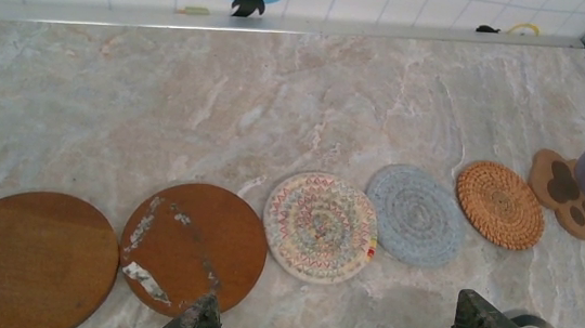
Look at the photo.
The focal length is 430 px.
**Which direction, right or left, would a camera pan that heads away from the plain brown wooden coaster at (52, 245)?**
right

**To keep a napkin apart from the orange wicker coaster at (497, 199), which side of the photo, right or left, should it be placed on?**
left

